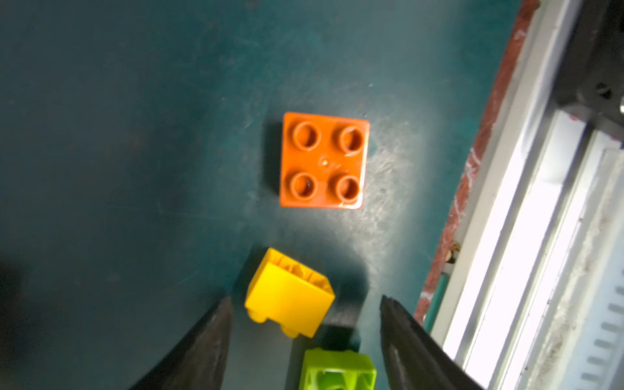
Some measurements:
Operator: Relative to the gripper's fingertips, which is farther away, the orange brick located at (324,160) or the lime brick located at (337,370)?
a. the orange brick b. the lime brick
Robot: a
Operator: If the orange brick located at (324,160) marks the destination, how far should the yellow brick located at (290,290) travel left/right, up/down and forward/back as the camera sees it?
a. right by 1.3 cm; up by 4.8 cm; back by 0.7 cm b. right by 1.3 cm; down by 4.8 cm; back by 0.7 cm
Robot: a
